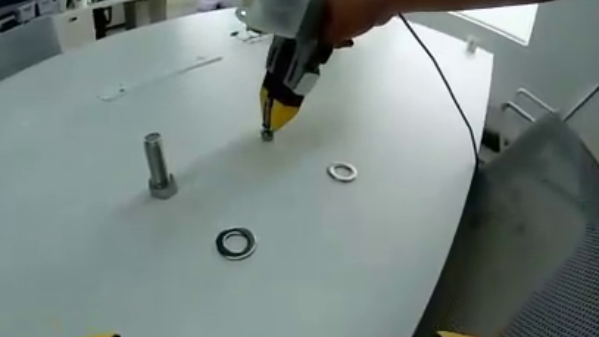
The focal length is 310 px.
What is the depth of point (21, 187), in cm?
31.5
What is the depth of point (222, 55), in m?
0.690
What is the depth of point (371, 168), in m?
0.369
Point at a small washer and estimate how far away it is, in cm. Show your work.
Location: (225, 252)
Opposite edges: (215, 243), (255, 243)
Apparent size = 255 − 215 = 40 px
Actual size ≈ 3.5 cm
Depth = focal length × actual size / apparent size = 310 × 3.5 / 40 = 27.1 cm
